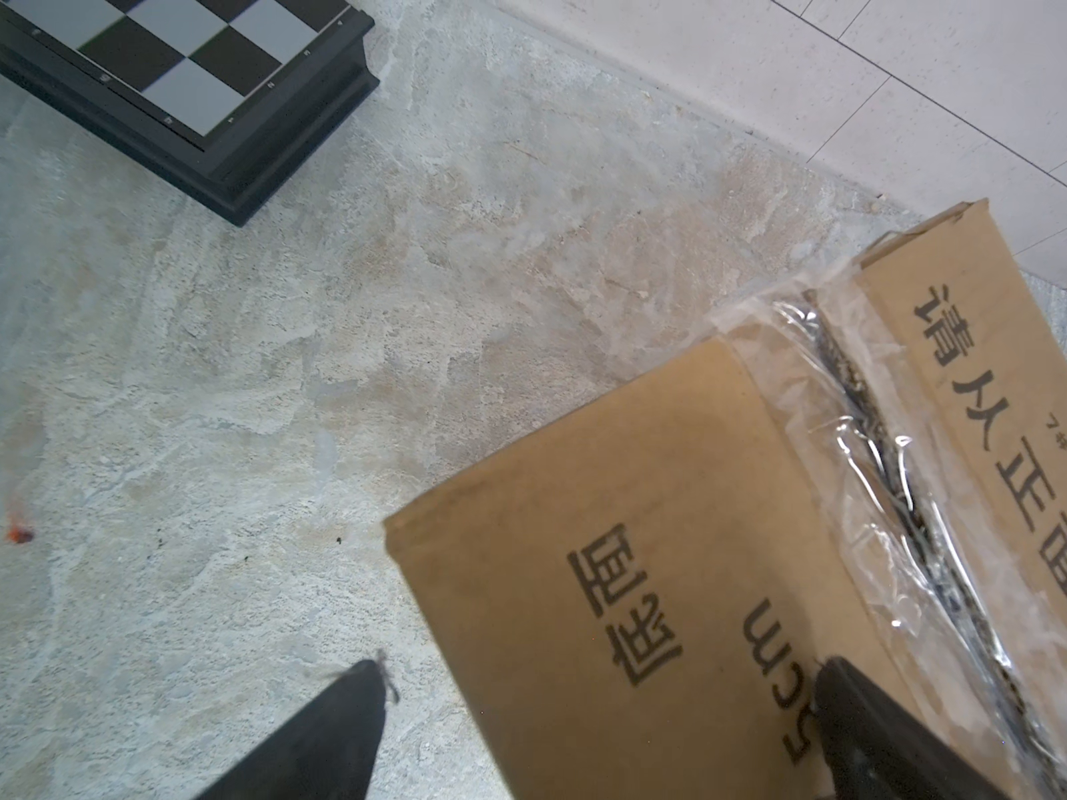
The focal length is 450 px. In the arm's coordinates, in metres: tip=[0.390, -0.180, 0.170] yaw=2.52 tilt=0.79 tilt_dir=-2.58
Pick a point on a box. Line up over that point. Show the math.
Box: pixel (643, 571)
Where the gripper would land: (594, 684)
Error right in the picture ≈ 0.003 m
Error up in the picture ≈ 0.022 m
Picture right, in the arm's axes = (cos(yaw), sin(yaw)) = (cos(2.52), sin(2.52)) = (-0.813, 0.582)
Picture up, in the arm's axes = (-sin(yaw), cos(yaw)) = (-0.582, -0.813)
Move = error right × picture right + error up × picture up = 0.003 × (-0.813, 0.582) + 0.022 × (-0.582, -0.813) = (-0.015, -0.016) m
Goal = tip + move = (0.390, -0.180) + (-0.015, -0.016) = (0.375, -0.196) m
Length of the move = √((-0.015)² + (-0.016)²) = 0.022 m
Already lined up (within 0.02 m)? 0.022 ≥ 0.02, so no
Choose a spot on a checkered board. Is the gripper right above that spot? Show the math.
Checkered board: pixel (189, 59)
Where the gripper would land: (594, 684)
Error right in the picture ≈ -0.154 m
Error up in the picture ≈ 0.235 m
Picture right, in the arm's axes = (cos(yaw), sin(yaw)) = (cos(2.52), sin(2.52)) = (-0.813, 0.582)
Picture up, in the arm's axes = (-sin(yaw), cos(yaw)) = (-0.582, -0.813)
Move = error right × picture right + error up × picture up = -0.154 × (-0.813, 0.582) + 0.235 × (-0.582, -0.813) = (-0.012, -0.281) m
Goal = tip + move = (0.390, -0.180) + (-0.012, -0.281) = (0.378, -0.461) m
Length of the move = √((-0.012)² + (-0.281)²) = 0.281 m
Lined up (within 0.02 m)? 0.281 ≥ 0.02, so no
